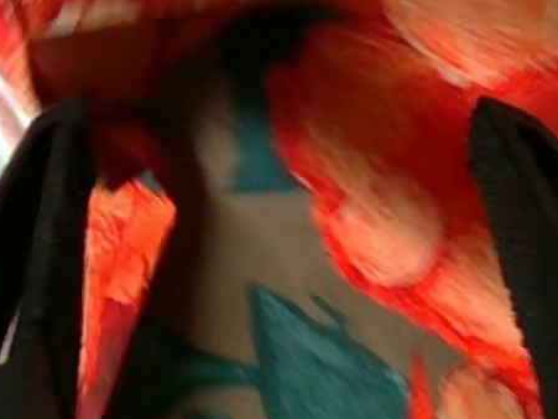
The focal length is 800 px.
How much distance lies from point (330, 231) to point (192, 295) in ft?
0.122

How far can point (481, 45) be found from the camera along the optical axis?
0.150 m

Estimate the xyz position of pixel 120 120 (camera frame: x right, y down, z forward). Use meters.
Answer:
(-0.032, -0.018, 0.158)

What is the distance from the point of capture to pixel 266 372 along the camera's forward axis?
7.43 inches

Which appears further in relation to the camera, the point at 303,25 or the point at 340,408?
the point at 340,408

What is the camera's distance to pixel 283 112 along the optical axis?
0.159 m

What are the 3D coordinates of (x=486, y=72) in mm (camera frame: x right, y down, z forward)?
(39, -26, 153)

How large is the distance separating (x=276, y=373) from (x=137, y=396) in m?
0.035

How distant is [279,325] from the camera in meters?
0.182

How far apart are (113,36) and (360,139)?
53 millimetres

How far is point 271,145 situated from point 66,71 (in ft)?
0.148

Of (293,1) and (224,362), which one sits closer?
(293,1)

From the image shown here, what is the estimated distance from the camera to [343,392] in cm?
18.6

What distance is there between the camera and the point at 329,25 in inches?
6.08

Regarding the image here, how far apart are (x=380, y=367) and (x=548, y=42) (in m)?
0.078

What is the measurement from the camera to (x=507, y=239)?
111 mm

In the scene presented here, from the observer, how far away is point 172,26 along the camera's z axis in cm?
14.5

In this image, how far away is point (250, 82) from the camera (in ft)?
0.520

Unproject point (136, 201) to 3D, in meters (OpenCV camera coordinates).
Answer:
(-0.030, -0.002, 0.165)

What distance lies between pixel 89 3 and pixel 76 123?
31 mm

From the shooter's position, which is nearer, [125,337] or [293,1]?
[293,1]
